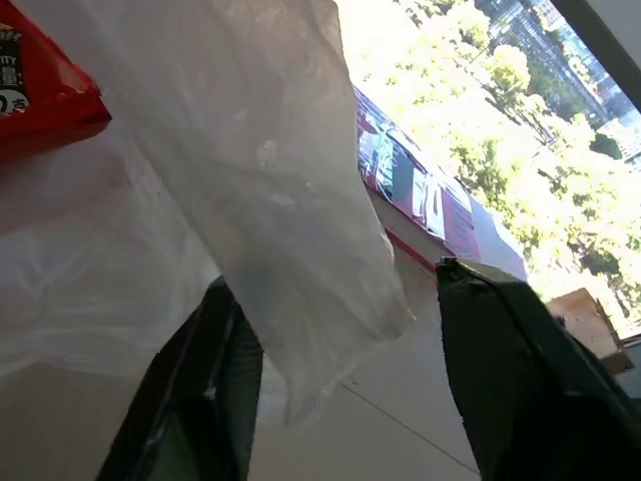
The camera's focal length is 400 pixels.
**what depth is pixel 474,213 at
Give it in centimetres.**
55.3 centimetres

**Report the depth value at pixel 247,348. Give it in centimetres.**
7.4 centimetres

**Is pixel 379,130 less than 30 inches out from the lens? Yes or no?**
yes

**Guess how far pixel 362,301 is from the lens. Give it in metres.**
0.087 metres

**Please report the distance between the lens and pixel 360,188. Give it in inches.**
3.8 inches

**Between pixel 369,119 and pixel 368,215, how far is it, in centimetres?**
39.1 centimetres

